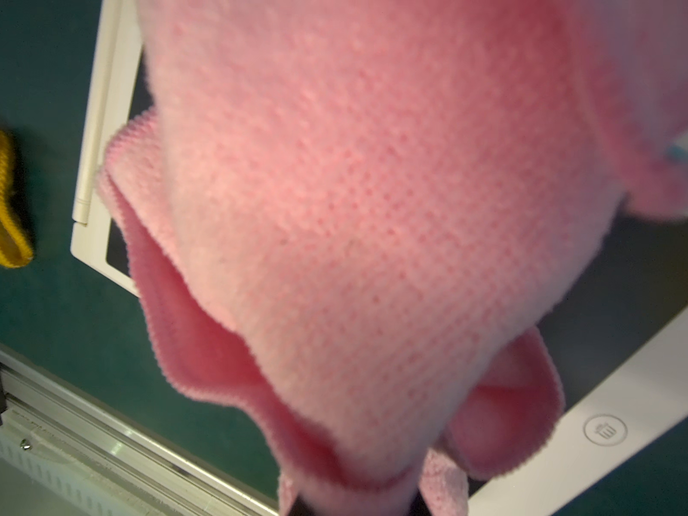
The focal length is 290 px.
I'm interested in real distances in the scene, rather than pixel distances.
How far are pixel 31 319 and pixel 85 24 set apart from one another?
0.620 feet

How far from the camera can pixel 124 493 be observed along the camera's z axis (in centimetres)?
24.0

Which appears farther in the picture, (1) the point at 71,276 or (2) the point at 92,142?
(1) the point at 71,276

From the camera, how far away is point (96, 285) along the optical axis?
0.555 ft

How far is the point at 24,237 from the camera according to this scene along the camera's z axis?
166mm

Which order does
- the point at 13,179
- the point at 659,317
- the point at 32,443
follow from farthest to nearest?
the point at 32,443 → the point at 13,179 → the point at 659,317

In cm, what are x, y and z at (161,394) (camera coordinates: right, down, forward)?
(-12.0, 8.3, 19.0)

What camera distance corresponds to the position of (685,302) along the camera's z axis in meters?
0.091

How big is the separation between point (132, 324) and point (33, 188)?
0.283 ft

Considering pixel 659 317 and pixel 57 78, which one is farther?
pixel 57 78

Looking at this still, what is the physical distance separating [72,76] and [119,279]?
9.2 cm

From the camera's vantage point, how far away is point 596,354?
10.2 cm

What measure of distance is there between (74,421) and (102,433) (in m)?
0.027

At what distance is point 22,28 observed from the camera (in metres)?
0.124

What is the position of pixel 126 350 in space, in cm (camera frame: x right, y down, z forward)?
(-13.8, 5.5, 18.3)

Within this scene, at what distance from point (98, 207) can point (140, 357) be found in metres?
0.089

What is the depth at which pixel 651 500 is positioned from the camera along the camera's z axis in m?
0.117

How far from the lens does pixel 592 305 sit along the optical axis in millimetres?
98

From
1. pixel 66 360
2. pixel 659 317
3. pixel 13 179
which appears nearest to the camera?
pixel 659 317

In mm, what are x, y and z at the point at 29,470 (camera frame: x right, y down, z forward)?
(-293, 185, 271)

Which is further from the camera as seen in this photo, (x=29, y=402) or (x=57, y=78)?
(x=29, y=402)

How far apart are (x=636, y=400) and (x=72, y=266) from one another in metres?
0.275

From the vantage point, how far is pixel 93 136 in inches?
5.17
